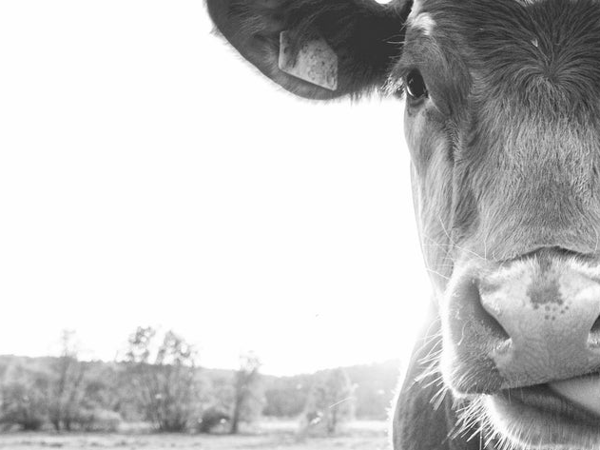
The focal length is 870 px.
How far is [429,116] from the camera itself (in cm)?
299

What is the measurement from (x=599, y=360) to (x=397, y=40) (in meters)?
1.87

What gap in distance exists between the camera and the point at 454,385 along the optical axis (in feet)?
7.52

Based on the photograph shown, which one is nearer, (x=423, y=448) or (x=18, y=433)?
(x=423, y=448)

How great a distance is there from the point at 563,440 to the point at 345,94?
6.66 feet

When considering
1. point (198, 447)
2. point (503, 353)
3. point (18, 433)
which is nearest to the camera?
point (503, 353)

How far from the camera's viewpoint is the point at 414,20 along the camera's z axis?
305 centimetres

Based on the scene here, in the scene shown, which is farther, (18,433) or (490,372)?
(18,433)

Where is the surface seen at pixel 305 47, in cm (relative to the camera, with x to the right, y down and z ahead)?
(3, -78, 377)

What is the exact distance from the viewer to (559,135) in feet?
8.02

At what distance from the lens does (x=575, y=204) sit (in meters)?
2.27

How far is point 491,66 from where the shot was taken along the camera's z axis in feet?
8.88

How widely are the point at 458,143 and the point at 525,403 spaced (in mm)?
936

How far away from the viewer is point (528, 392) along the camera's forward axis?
2.17 meters

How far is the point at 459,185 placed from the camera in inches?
107

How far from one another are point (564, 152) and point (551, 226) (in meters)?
0.30

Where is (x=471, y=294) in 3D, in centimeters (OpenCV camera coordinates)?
(45, 18, 226)

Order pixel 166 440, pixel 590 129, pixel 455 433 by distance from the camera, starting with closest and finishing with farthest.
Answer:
1. pixel 590 129
2. pixel 455 433
3. pixel 166 440

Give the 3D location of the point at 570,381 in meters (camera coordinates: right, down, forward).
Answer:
(0.66, 0.38, 2.09)

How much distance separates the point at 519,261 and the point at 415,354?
6.24 feet

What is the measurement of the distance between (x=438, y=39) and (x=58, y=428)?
7953 cm

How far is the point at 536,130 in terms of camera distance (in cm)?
247

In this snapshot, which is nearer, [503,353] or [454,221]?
[503,353]
